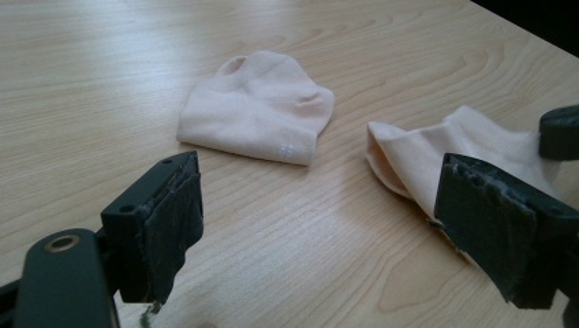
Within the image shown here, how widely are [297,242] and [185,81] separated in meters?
0.14

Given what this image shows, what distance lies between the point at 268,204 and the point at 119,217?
0.333 feet

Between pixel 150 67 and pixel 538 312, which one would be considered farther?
pixel 150 67

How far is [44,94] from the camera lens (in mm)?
181

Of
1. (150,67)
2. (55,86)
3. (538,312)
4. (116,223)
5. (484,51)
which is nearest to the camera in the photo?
(116,223)

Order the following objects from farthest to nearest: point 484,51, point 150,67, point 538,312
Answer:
1. point 484,51
2. point 150,67
3. point 538,312

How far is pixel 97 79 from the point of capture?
0.650ft

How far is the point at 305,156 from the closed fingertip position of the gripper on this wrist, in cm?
6.1

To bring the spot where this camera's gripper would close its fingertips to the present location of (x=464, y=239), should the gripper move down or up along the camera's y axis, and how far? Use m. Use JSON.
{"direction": "down", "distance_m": 0.020}

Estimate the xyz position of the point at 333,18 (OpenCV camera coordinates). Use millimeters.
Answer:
(49, -163, 331)

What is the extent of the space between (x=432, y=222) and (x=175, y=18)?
0.27 metres

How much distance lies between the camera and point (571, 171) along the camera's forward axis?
0.767ft

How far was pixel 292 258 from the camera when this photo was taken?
14.5 cm

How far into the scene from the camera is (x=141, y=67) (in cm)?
21.5

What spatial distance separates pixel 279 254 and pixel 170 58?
17.5 cm

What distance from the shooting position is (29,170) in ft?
0.49

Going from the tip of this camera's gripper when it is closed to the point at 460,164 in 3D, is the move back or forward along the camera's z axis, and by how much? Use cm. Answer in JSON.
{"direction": "back", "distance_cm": 2.9}

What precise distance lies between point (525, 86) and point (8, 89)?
447mm

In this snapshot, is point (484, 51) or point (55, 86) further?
point (484, 51)

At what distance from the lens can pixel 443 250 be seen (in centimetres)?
16.5

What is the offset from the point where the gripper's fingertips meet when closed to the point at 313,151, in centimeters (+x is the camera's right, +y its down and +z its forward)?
(0.4, -1.0, 6.0)

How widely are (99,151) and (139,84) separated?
63 millimetres

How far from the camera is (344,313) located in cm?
13.3

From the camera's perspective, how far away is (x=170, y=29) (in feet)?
0.83

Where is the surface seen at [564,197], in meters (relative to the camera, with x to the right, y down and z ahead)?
(0.198, 0.024, 0.212)

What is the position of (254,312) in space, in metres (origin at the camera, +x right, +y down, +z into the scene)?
(-0.015, 0.063, 0.127)

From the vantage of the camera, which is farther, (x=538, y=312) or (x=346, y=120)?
(x=346, y=120)
